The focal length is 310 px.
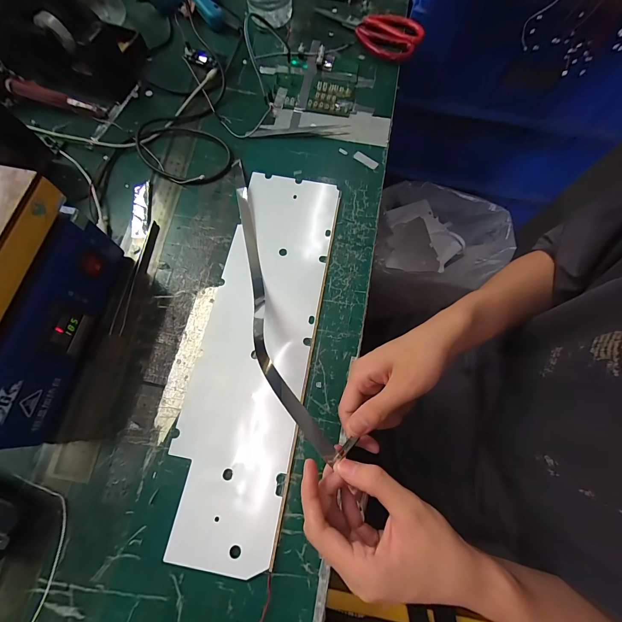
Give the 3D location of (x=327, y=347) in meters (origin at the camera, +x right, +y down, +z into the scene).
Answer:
(0.019, 0.040, 0.339)

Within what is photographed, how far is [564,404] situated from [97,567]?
1.427 feet

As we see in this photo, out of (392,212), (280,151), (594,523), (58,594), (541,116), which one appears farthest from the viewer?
(392,212)

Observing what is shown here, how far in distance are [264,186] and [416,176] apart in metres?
0.580

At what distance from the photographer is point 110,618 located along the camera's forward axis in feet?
0.848

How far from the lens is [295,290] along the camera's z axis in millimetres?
359

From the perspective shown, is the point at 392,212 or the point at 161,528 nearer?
the point at 161,528

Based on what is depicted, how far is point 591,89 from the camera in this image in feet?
1.887

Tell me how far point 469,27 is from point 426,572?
2.363 ft

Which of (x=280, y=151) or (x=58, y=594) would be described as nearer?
(x=58, y=594)

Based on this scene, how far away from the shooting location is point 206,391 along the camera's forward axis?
0.319m

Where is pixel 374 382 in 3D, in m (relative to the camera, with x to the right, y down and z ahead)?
(0.058, 0.065, 0.280)

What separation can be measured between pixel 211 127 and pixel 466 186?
0.679m

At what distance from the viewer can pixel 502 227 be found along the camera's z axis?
2.369 ft

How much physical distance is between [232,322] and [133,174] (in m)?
0.250

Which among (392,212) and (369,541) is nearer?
(369,541)

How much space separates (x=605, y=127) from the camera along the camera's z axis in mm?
633

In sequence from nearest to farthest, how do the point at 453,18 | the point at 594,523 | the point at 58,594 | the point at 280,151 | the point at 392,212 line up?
the point at 594,523, the point at 58,594, the point at 280,151, the point at 453,18, the point at 392,212

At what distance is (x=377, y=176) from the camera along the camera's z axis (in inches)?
16.36

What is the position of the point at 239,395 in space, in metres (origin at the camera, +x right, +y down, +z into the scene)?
(-0.074, 0.087, 0.317)

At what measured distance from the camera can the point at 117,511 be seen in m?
0.284

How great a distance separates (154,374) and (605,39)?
0.705 m

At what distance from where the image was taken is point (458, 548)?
0.217 metres
